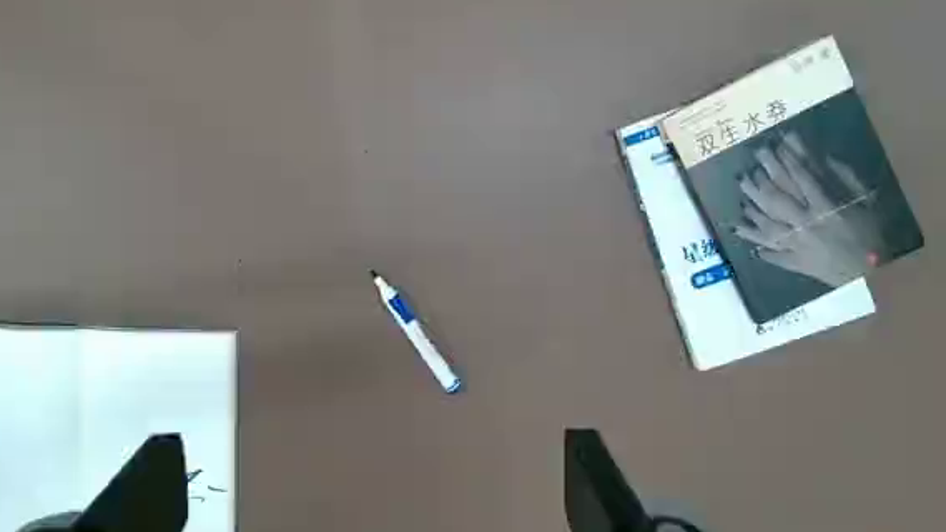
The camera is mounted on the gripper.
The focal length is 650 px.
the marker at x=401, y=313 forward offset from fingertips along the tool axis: 433 mm.
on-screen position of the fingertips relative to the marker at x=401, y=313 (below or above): Below.
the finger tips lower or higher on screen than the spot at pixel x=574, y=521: Higher.
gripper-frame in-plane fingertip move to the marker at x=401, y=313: 7 mm left; 92 mm down.
